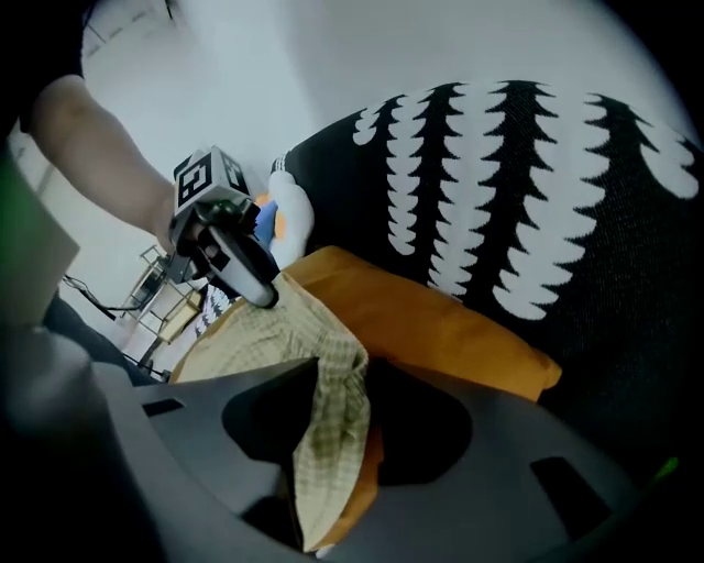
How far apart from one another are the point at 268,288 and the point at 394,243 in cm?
15.3

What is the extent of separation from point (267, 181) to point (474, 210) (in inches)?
61.53

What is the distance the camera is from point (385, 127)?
0.137 meters

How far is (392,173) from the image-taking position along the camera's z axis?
0.509 feet

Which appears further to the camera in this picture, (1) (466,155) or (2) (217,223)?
(2) (217,223)

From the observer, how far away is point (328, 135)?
24.0 centimetres

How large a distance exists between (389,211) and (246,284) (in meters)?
0.174

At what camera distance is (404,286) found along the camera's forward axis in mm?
170

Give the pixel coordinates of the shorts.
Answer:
[320,374]

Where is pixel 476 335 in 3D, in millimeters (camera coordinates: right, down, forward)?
(98, 46, 109)

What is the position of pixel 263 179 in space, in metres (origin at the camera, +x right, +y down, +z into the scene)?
(-0.768, -0.851, 1.214)

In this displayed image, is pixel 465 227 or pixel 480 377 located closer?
pixel 480 377

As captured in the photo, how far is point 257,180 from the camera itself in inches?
48.80

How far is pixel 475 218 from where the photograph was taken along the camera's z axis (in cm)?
10.4

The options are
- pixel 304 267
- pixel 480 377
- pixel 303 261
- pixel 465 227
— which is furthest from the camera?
pixel 303 261

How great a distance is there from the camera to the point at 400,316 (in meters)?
0.138

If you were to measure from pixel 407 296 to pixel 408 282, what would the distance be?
0.087 feet

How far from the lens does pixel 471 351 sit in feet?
0.333
